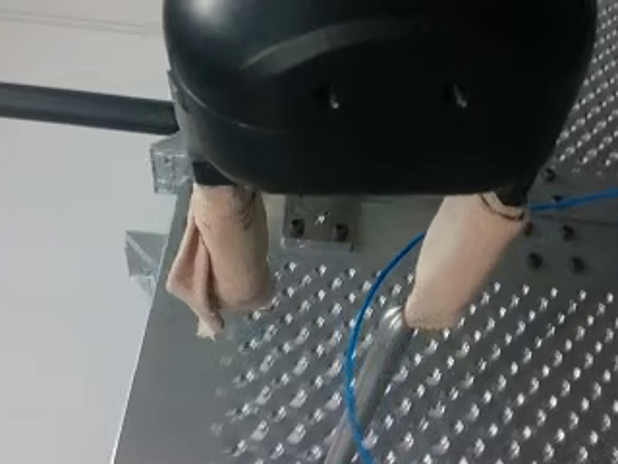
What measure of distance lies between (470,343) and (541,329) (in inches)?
2.03

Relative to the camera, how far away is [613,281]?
0.412 m

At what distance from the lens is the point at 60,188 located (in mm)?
1077

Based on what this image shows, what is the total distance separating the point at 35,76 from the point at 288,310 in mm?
1438

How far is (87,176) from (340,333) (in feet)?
2.867

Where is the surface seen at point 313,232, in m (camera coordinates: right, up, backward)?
(0.003, -0.001, -0.402)

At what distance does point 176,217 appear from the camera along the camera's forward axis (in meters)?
0.406

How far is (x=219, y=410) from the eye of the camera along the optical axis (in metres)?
0.320

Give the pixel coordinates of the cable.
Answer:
(352,348)

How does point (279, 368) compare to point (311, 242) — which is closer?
point (279, 368)

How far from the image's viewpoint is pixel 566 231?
43.4 cm

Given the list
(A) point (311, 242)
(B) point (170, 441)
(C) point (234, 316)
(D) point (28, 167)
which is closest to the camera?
(B) point (170, 441)

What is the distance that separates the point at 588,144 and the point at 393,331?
1.313 feet

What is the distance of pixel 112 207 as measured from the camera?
41.73 inches

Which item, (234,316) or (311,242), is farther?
(311,242)

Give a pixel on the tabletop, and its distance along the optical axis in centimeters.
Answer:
(593,385), 35.7 centimeters

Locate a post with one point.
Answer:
[377,364]

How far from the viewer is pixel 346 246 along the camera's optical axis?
400mm

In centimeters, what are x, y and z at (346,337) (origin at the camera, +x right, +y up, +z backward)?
(2.3, -6.5, -35.9)

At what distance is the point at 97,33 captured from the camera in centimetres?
168.2
